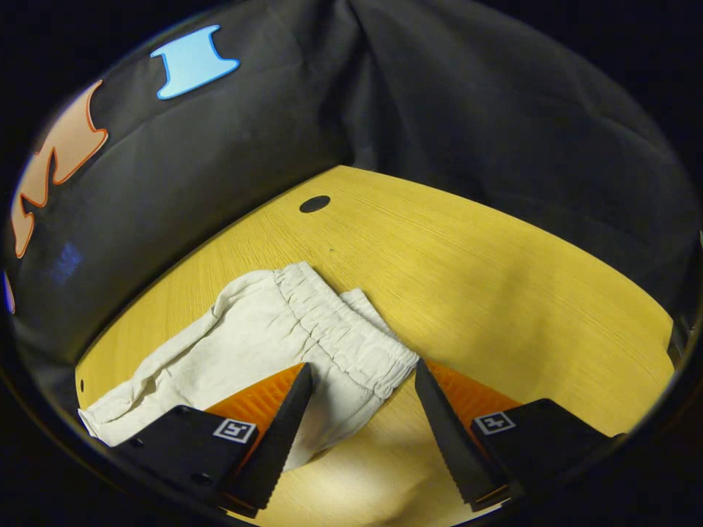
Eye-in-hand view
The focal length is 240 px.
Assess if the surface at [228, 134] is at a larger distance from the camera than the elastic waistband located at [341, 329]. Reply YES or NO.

YES

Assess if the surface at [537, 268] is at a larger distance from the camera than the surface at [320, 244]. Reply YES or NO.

NO

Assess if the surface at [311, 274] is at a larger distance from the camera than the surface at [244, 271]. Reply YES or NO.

NO

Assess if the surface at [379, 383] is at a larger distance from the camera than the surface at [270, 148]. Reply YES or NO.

NO

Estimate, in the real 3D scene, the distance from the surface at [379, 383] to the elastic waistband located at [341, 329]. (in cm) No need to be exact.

5 cm

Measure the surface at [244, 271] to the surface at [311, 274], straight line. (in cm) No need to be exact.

15 cm

